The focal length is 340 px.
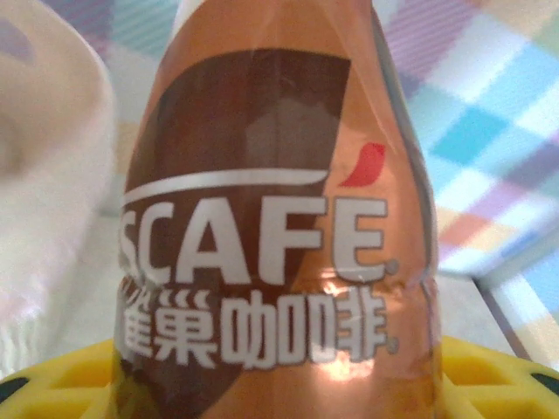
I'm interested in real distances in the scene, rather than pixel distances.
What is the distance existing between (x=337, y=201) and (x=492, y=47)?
0.46m

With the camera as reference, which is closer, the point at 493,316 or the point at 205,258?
the point at 205,258

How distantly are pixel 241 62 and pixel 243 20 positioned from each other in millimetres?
11

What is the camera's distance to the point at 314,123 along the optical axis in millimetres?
66

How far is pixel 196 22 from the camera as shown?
78mm

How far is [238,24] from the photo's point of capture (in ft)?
0.24

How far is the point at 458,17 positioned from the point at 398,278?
0.42 meters

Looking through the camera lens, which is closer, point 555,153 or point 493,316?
point 555,153

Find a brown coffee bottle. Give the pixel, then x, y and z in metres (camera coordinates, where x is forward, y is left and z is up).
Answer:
(279, 219), at (0.062, -0.001, -0.002)

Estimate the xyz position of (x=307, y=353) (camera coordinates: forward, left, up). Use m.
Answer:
(0.060, -0.006, -0.025)

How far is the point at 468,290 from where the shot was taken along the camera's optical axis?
0.77 m

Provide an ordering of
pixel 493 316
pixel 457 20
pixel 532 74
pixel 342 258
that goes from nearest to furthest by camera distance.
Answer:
pixel 342 258 → pixel 457 20 → pixel 532 74 → pixel 493 316

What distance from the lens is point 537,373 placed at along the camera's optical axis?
6.3 cm

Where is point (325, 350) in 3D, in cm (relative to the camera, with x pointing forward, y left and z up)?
(6.0, -0.9, -2.5)

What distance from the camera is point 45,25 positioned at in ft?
0.80

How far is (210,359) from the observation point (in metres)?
0.06

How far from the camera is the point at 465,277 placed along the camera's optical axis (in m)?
0.81

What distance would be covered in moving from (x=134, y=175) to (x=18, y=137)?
0.29m
